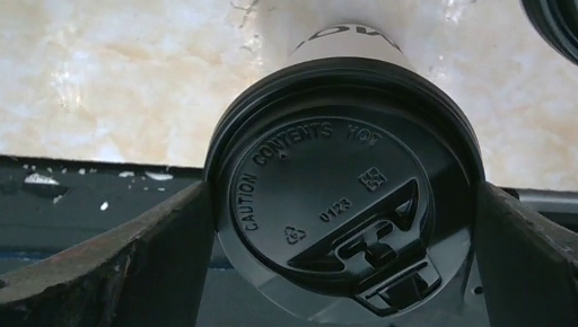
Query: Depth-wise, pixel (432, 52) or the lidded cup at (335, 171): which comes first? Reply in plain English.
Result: That would be the lidded cup at (335, 171).
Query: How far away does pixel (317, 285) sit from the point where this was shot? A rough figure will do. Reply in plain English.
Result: Depth: 15 cm.
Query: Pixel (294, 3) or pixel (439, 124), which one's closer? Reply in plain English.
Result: Pixel (439, 124) is closer to the camera.
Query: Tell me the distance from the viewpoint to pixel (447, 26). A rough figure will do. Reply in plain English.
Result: Somewhere near 23 cm.
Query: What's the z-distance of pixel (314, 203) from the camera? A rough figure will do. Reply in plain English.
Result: I'd say 14 cm.
